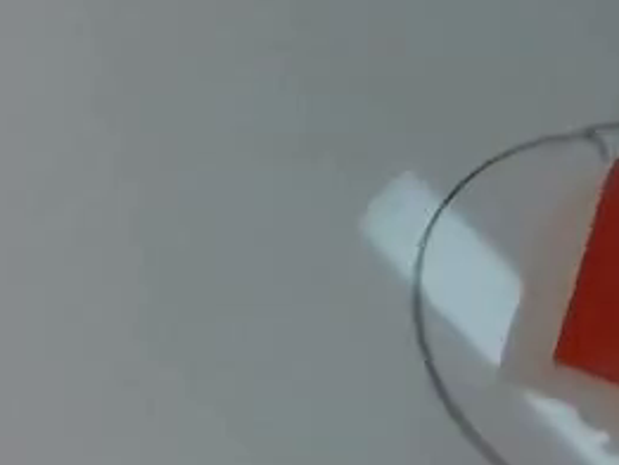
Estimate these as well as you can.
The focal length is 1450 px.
- Depth to the point at (615,259), please. Use a full sentence.
- Measured from the camera, the point at (615,259) is 307 mm away.
- Please tell me the depth of the point at (501,77) as seen from the camera. Use a full sentence.
- From where the picture was taken, the point at (501,77) is about 345 mm away.
- How far does the camera sit from the point at (5,209)? Use a full sentence.
- The camera's distance to the point at (5,209) comes out to 324 mm.
- What's the distance between the point at (501,77) and the point at (615,259)? Use a full sentence.
- The distance from the point at (501,77) to the point at (615,259) is 60 mm.
- Guess how far the point at (558,311) is from the lens. Use a full sentence.
- Judging by eye, the point at (558,311) is 334 mm from the camera.
- Camera distance of the point at (399,221)? Use a full sentence.
- The point at (399,221) lies at roughly 334 mm from the camera.
- Give me the range from the camera to the point at (563,188). Use a full sentence.
- The camera is separated from the point at (563,188) by 341 mm.
- How much distance separates the camera from the point at (157,406)? Use a full sentence.
- Looking through the camera, the point at (157,406) is about 319 mm away.
